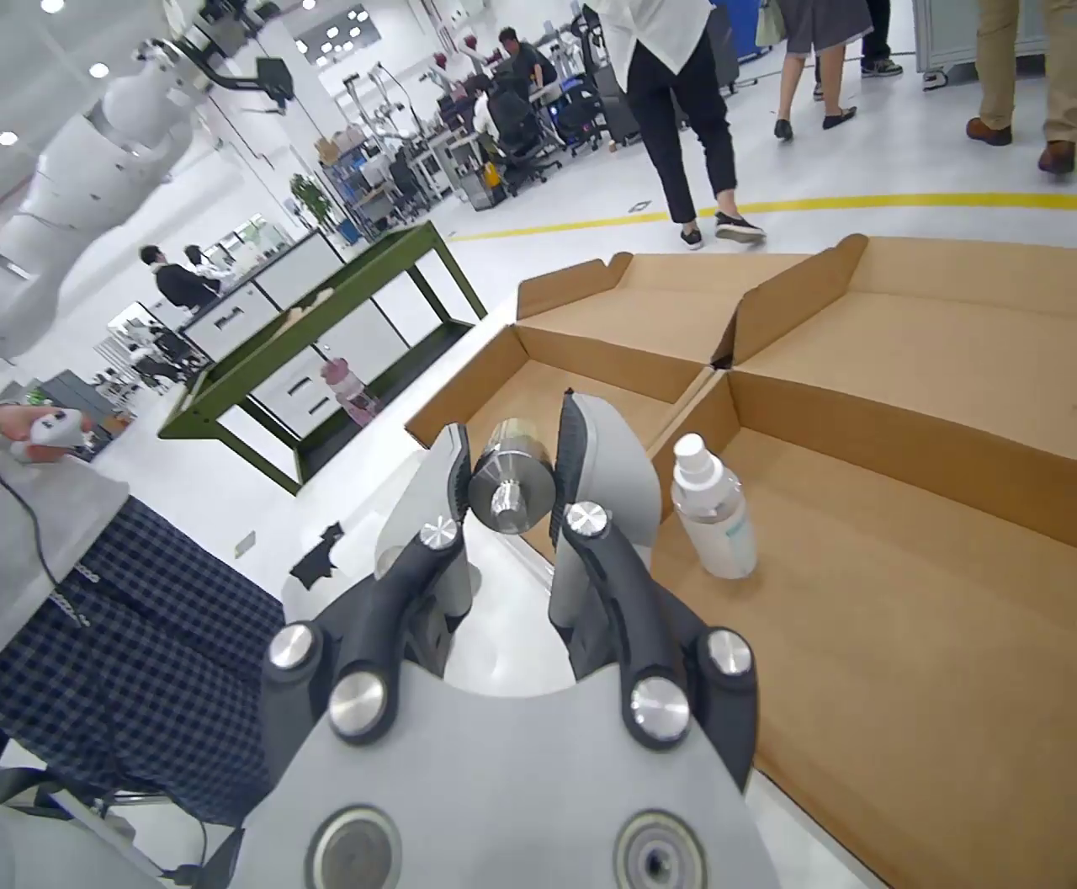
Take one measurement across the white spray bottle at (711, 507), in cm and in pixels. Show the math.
True size ~ 3.8 cm
Endpoints: (681, 520), (743, 495)
Apparent size = sqrt((743 - 681)**2 + (520 - 495)**2) = 67 px
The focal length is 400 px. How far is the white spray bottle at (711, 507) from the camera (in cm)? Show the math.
Depth = focal length * true size / apparent size = 400 * 3.8 / 67 = 22.7 cm
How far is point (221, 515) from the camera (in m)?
2.315
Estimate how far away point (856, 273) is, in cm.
37.8
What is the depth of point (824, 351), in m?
0.299
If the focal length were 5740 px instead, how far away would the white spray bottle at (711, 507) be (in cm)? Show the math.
Depth = focal length * true size / apparent size = 5740 * 3.8 / 67 = 325.6 cm
